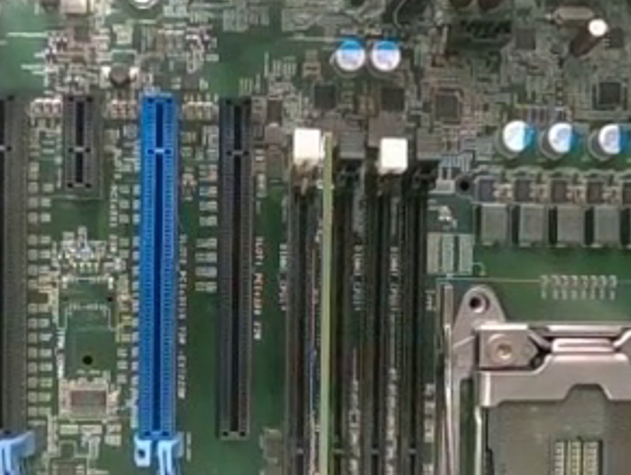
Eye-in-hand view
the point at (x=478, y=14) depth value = 9.5 inches
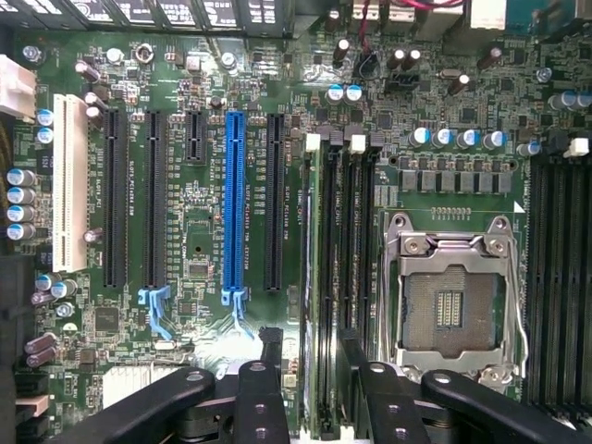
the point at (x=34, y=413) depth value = 7.2 inches
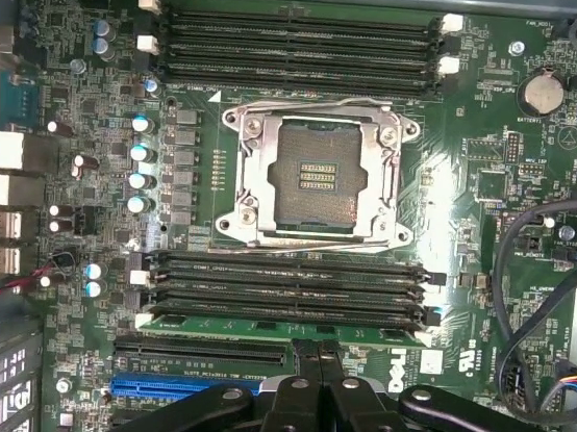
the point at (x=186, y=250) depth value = 8.6 inches
